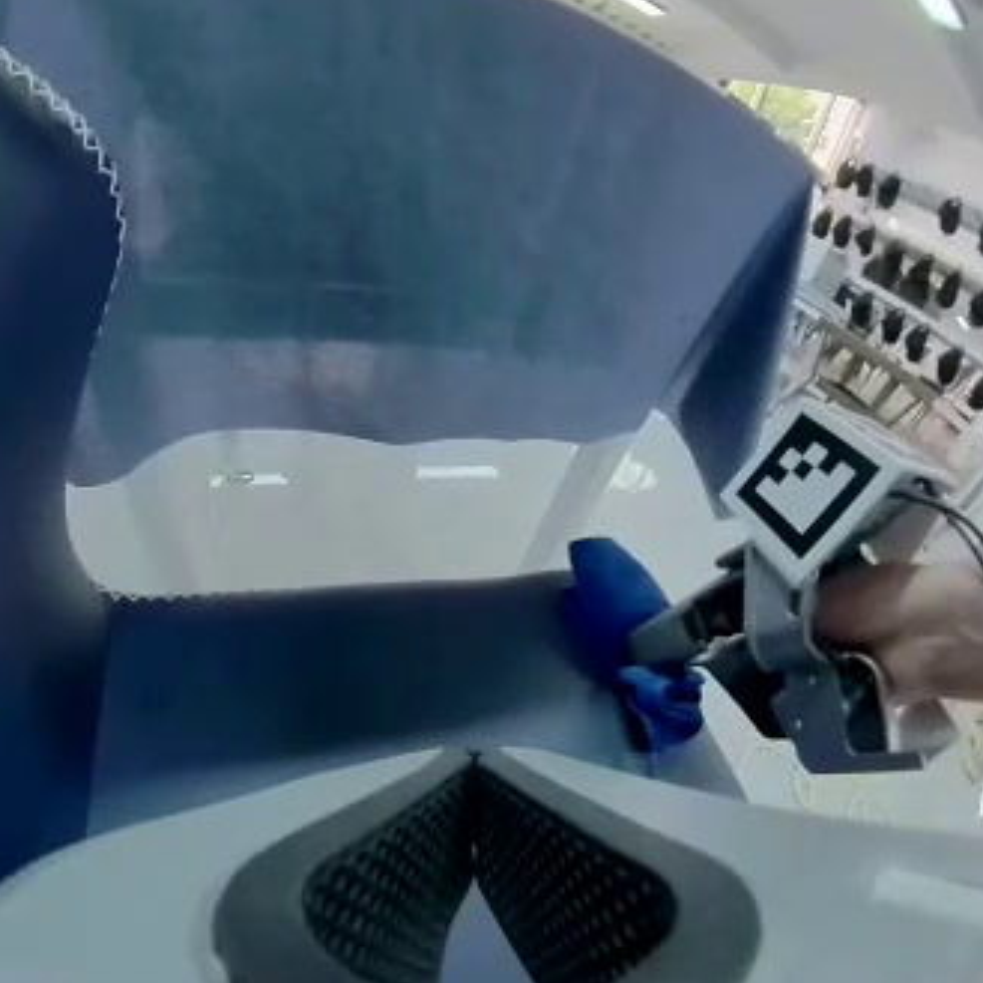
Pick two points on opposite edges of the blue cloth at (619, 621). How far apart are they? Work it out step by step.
Real size ≈ 15.5 cm
Edges: (582, 538), (676, 745)
Apparent size = √((676 − 582)² + (745 − 538)²) = 227 px
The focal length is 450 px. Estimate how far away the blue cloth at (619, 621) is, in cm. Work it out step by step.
Depth = focal length × real size / apparent size = 450 × 15.5 / 227 = 30.7 cm
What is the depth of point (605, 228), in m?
0.284
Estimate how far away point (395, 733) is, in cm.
23.7
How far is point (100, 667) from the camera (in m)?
0.205
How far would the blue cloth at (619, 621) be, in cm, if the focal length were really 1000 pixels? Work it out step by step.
Depth = focal length × real size / apparent size = 1000 × 15.5 / 227 = 68.3 cm
